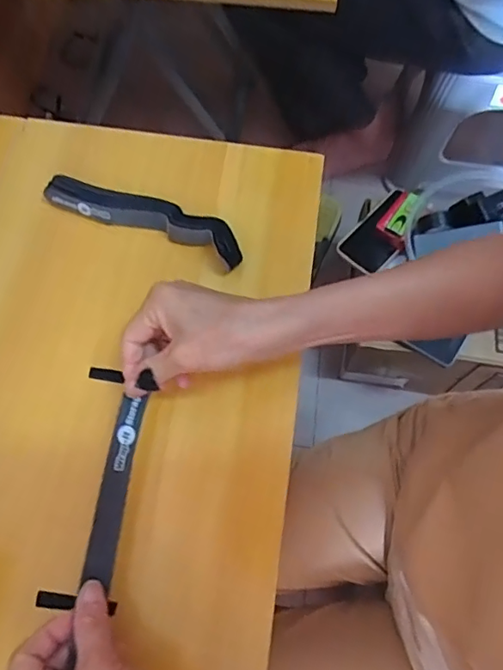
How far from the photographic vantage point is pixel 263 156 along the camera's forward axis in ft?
1.67

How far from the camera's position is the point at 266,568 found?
15.94 inches

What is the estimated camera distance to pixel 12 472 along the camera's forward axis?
16.43 inches

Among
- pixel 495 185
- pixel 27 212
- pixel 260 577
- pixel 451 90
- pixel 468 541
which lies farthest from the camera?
pixel 495 185

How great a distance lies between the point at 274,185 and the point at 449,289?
0.22m

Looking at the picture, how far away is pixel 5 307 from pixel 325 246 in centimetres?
69.0

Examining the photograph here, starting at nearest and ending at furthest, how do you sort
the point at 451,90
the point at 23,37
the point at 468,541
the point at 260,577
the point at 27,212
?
the point at 468,541 < the point at 260,577 < the point at 27,212 < the point at 451,90 < the point at 23,37

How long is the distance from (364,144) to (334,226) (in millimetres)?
196

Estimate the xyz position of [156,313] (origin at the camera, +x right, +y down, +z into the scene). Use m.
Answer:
(-0.064, -0.015, 0.351)

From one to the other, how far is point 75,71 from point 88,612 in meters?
1.37

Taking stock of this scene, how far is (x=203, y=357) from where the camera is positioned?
1.109 feet

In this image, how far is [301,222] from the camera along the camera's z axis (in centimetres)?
50.1

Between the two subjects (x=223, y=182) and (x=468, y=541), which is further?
(x=223, y=182)

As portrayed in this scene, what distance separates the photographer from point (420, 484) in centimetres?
40.5

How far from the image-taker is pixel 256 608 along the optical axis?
1.310ft

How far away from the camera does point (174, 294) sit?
34.6 cm

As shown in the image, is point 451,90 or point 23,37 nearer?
point 451,90

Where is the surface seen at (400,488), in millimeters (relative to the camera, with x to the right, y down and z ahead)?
(126, 130, 444)

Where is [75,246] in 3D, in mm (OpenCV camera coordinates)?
(-158, -80, 466)

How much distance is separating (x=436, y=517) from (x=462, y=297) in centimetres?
15.2

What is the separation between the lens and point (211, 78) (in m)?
1.14

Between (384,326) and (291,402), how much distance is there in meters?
0.10

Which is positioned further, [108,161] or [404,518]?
[108,161]
